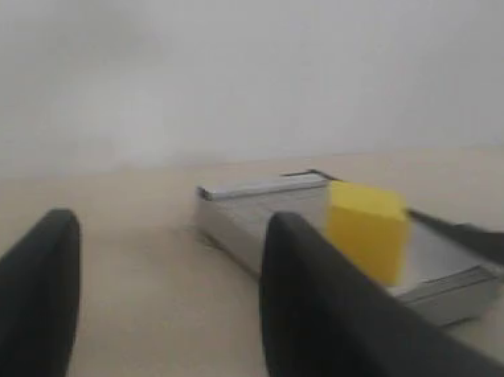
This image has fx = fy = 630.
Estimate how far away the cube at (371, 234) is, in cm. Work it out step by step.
True size ≈ 6.5 cm
Edge pixels: (326, 228), (407, 239)
Size in the image = sqrt((407 - 326)^2 + (239 - 228)^2) = 82 px
Distance = focal length * true size / size in the image = 630 * 6.5 / 82 = 49.9 cm
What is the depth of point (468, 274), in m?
0.567
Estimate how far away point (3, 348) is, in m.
0.069
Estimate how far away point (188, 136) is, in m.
0.809
